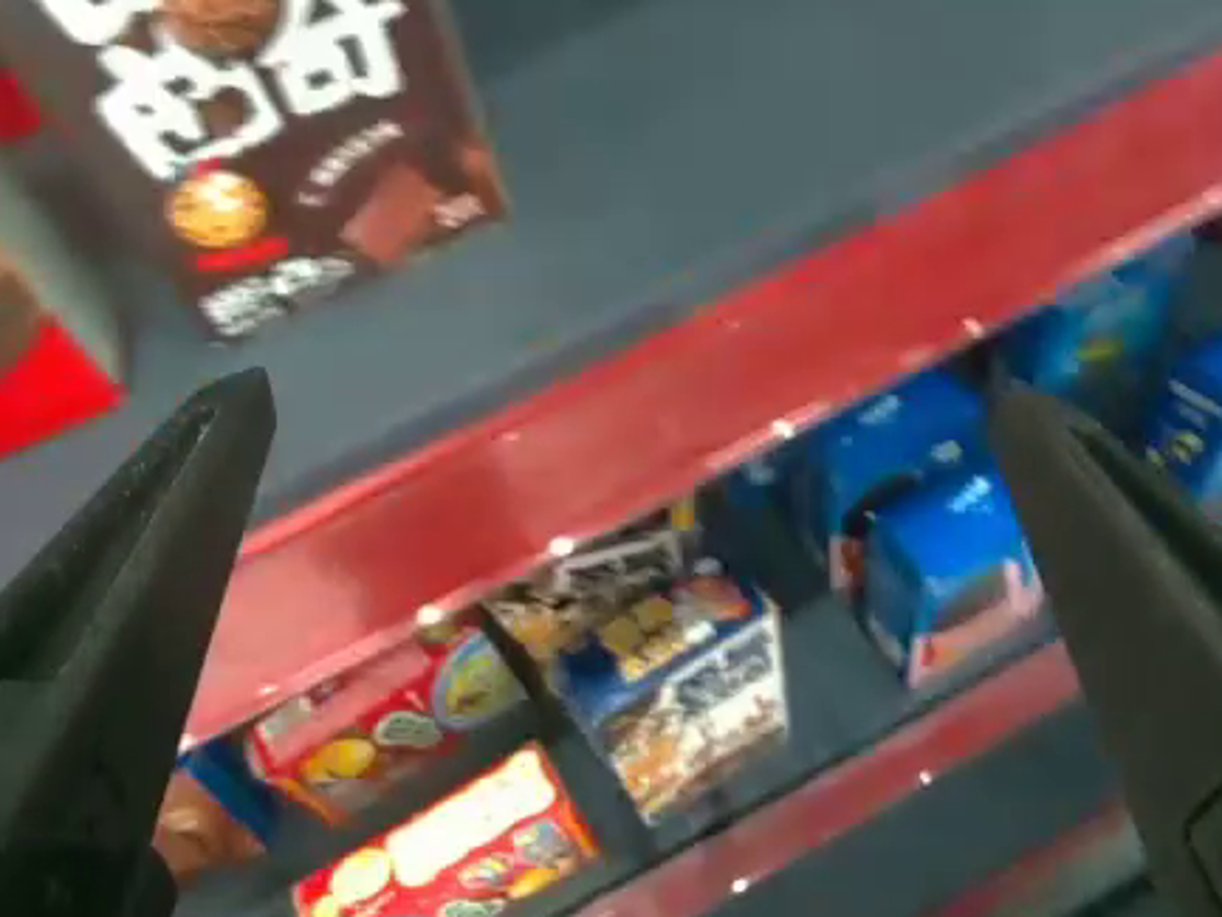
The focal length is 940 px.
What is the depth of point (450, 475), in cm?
22.2
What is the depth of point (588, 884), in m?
0.53
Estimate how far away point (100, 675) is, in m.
0.08
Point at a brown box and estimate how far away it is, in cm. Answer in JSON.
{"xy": [241, 66], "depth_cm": 20.7}
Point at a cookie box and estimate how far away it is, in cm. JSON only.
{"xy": [667, 678], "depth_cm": 45.1}
